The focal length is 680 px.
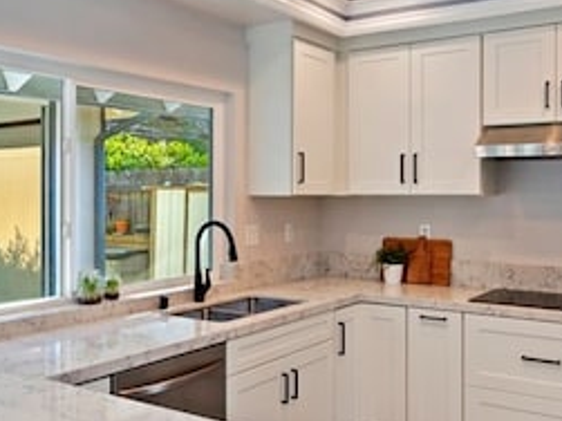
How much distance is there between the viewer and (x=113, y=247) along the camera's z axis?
3.20 metres

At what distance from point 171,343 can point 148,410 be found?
91cm

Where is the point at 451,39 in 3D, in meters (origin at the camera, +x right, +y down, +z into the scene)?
(0.94, -0.95, 3.72)

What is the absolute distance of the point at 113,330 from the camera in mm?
2704

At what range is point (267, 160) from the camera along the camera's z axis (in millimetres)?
3774

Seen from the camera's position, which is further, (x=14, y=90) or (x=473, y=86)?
(x=473, y=86)

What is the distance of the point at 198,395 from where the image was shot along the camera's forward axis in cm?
263

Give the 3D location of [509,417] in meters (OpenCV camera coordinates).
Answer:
(1.08, 0.98, 3.26)

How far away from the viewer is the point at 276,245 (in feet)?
13.4

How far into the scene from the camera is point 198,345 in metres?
2.62

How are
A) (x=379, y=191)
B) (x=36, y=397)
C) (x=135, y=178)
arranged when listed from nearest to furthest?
(x=36, y=397) → (x=135, y=178) → (x=379, y=191)

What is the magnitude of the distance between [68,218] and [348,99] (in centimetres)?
190

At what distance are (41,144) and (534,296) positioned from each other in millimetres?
2571

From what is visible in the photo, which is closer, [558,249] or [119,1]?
[119,1]

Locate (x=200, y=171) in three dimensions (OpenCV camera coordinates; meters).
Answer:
(-0.44, -0.22, 3.69)

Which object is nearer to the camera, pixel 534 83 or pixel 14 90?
pixel 14 90

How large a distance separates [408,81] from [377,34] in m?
0.34

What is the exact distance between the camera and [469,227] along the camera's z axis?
401 centimetres

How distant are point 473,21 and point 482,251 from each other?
4.30 feet

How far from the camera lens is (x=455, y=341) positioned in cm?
339

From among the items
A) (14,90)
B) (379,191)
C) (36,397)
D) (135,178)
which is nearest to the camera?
(36,397)

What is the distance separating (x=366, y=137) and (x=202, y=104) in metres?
1.03

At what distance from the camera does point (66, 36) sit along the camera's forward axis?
2775mm
